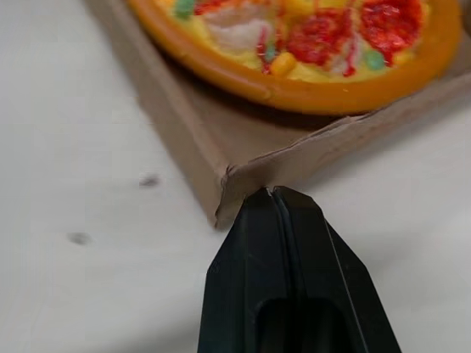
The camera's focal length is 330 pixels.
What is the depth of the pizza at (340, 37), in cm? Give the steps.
True size ~ 13.6 cm
Edge pixels: (155, 37), (458, 37)
Apparent size = 458 - 155 = 303 px
Depth = focal length * true size / apparent size = 330 * 13.6 / 303 = 14.8 cm
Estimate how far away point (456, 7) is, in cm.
15.9
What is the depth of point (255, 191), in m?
0.095
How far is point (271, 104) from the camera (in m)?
0.127
